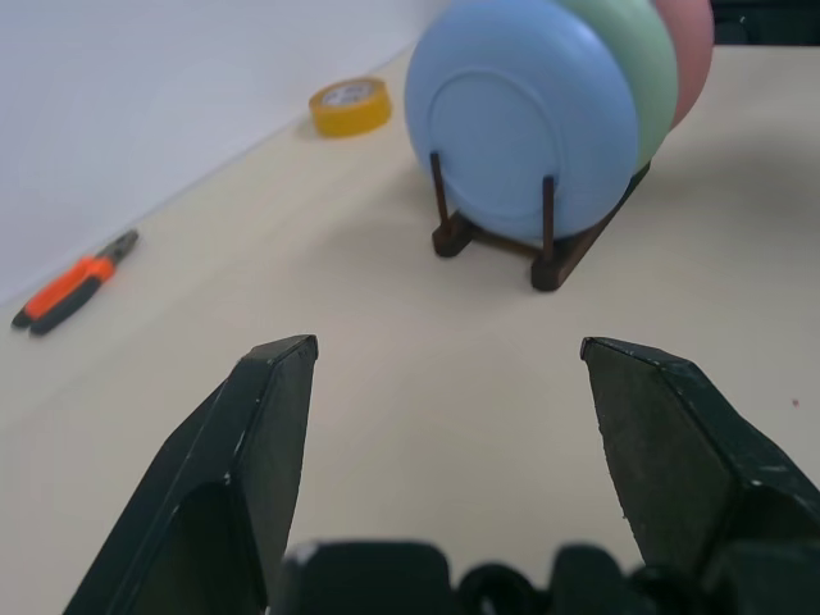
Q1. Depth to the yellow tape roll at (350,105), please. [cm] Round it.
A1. 60 cm.

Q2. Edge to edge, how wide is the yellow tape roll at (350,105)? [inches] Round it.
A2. 4 in.

